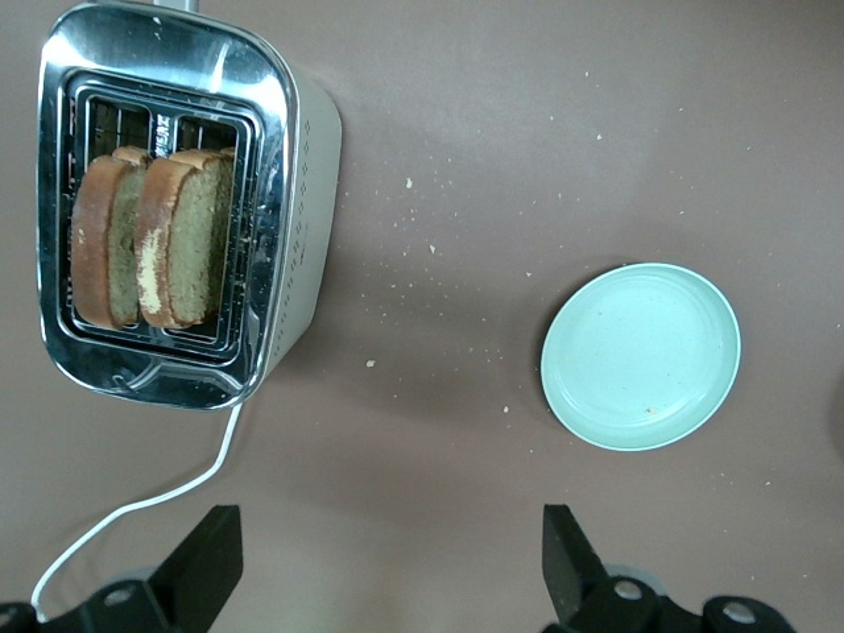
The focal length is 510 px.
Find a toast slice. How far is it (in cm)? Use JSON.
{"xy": [112, 183], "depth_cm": 27.2}
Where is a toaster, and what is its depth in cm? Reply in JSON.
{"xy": [162, 79], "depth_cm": 29.1}
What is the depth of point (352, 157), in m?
0.476
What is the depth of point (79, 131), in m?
0.302
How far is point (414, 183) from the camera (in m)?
0.482
